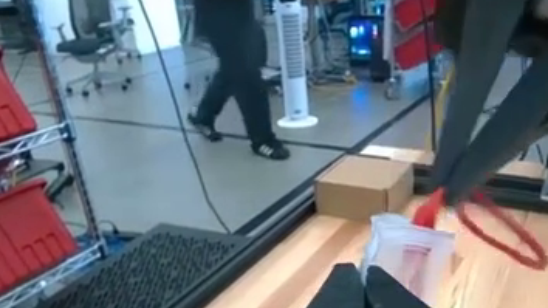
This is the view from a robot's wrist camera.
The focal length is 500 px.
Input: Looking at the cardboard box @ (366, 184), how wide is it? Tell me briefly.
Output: 0.137 meters or so.
